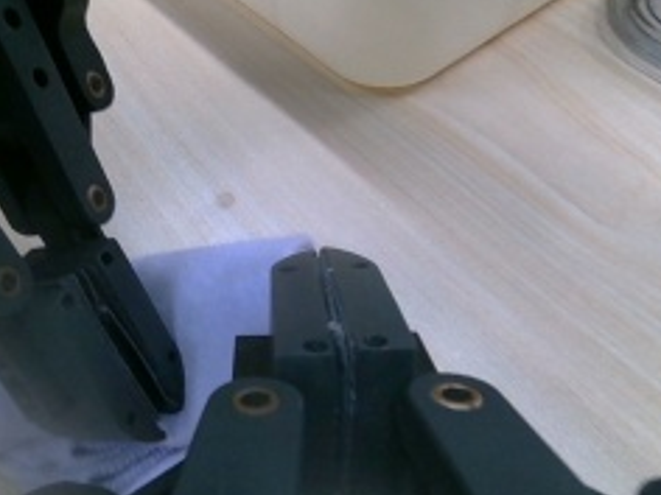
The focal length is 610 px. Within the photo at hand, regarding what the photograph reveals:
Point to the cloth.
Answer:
(225,283)

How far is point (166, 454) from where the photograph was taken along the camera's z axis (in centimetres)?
12.6

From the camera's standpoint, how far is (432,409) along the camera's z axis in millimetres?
67

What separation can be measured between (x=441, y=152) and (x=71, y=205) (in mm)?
129

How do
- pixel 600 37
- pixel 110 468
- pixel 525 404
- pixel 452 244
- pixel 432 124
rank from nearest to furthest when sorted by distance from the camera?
pixel 110 468 → pixel 525 404 → pixel 452 244 → pixel 432 124 → pixel 600 37

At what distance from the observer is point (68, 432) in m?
0.096

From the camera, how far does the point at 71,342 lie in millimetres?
91

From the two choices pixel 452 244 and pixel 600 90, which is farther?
pixel 600 90

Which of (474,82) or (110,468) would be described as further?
(474,82)

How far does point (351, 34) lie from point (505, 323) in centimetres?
10.0

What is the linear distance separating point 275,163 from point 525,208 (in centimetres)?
7.7

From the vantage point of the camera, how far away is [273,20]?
228 mm

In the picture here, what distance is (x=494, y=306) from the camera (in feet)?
0.550

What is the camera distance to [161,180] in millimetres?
192

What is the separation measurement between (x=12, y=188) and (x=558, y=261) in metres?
0.140

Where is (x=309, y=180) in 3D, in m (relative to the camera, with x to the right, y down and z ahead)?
(-0.007, -0.021, 0.192)

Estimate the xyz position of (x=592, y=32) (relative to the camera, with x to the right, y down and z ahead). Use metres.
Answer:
(0.093, -0.078, 0.232)

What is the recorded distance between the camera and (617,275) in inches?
6.85
